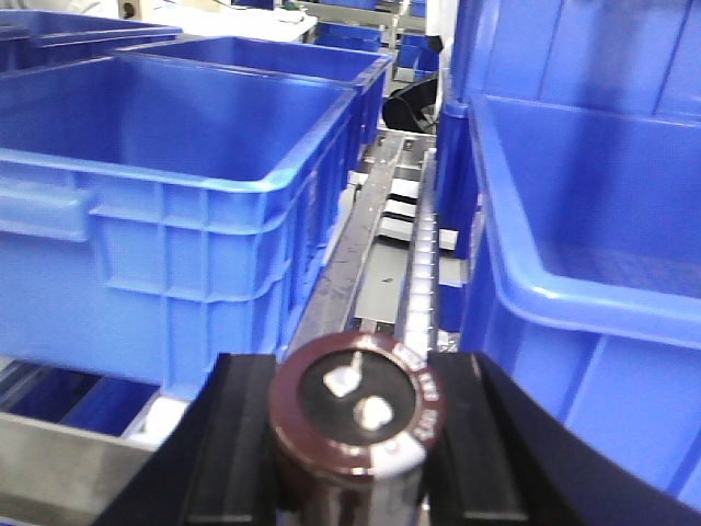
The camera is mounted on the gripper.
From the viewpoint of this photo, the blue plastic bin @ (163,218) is 31.3cm away.
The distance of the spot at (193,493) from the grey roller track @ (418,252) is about 58.1cm.
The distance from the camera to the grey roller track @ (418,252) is 64.5cm.
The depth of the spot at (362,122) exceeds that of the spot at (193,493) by 63.4cm.
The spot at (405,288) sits 57.3cm from the camera.
